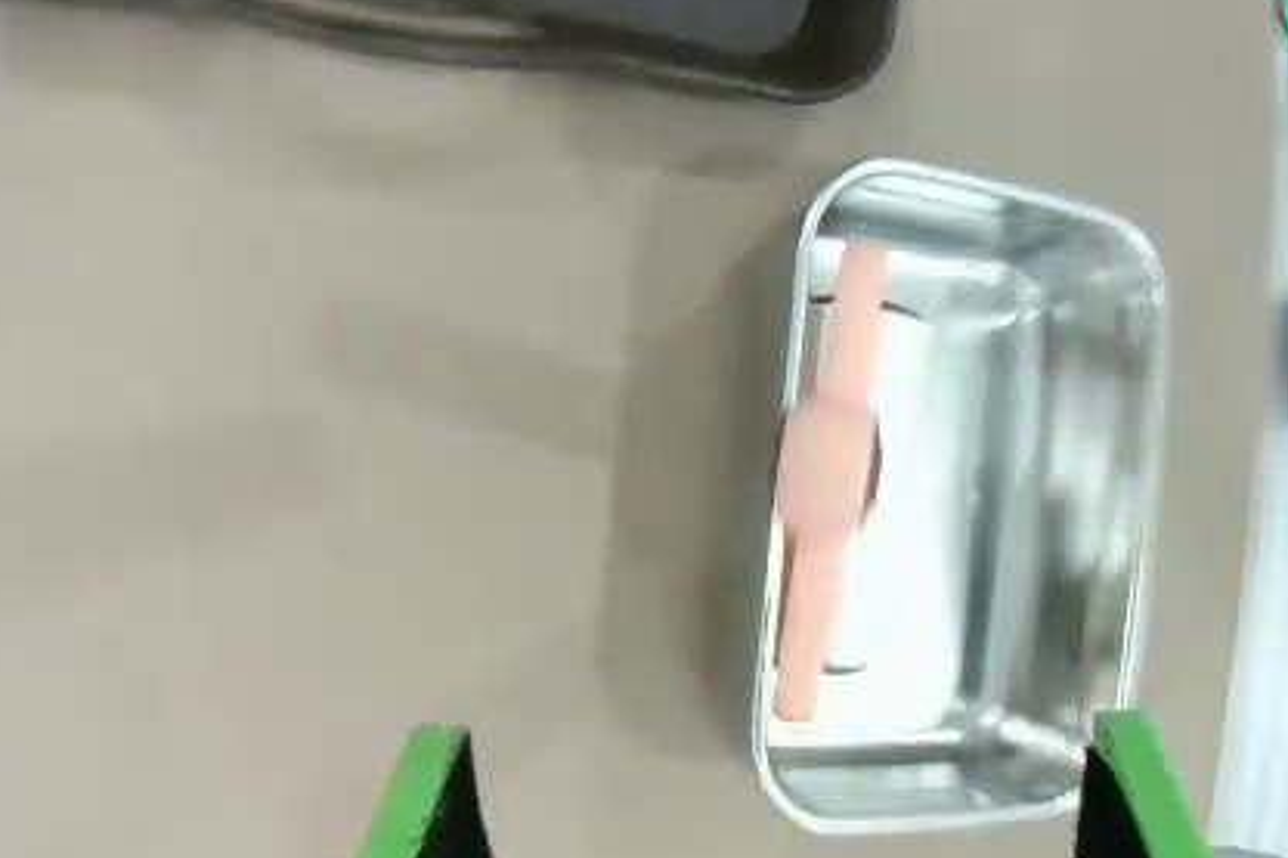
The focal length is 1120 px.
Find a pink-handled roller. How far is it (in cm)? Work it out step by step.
Pixel: (834, 432)
Edge pixels: (791, 721), (855, 242)
Span in pixels = √((855 - 791)² + (721 - 242)²) = 483 px
Physical span ≈ 12.8 cm
Distance = focal length · physical span / span in pixels = 1120 · 12.8 / 483 = 29.7 cm
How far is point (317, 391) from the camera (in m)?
0.291
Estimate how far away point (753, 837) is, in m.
0.347
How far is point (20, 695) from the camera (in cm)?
25.7
